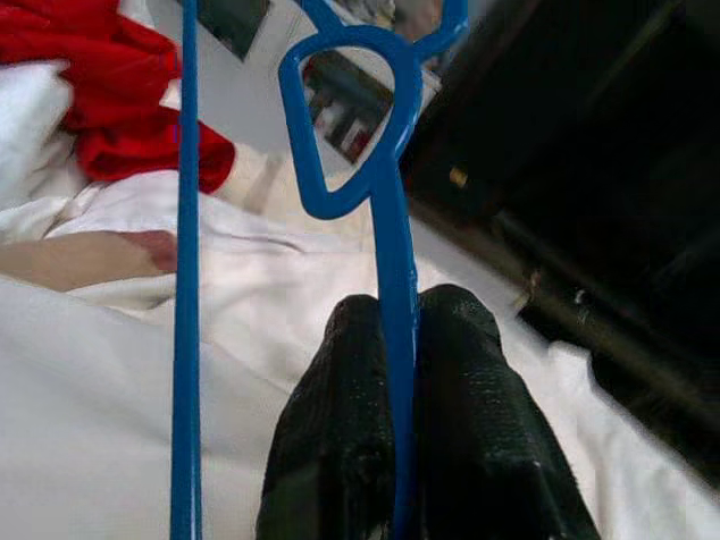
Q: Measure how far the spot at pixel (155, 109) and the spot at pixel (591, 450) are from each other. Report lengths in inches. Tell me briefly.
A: From the spot at pixel (155, 109) to the spot at pixel (591, 450) it is 16.6 inches.
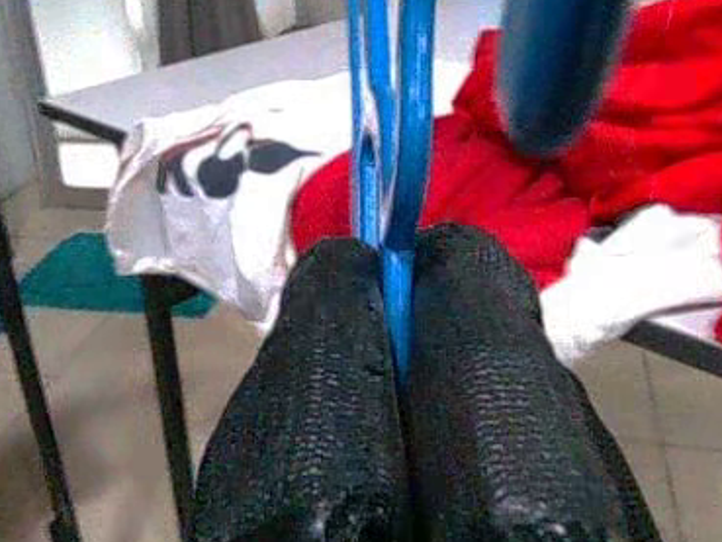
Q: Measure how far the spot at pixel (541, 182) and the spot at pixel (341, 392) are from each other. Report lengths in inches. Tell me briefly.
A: From the spot at pixel (541, 182) to the spot at pixel (341, 392) it is 15.5 inches.
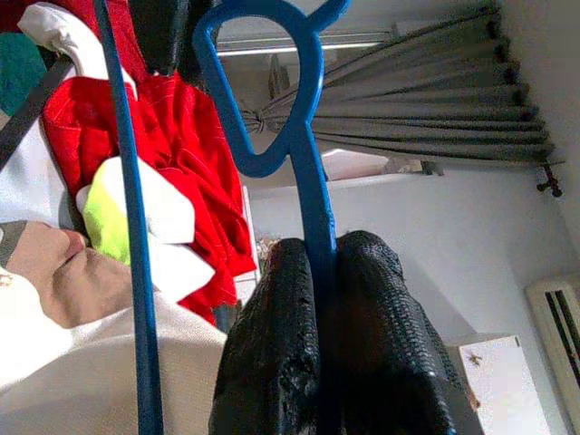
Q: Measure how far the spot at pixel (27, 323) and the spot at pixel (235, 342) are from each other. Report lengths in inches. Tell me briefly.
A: From the spot at pixel (27, 323) to the spot at pixel (235, 342) it is 5.7 inches.
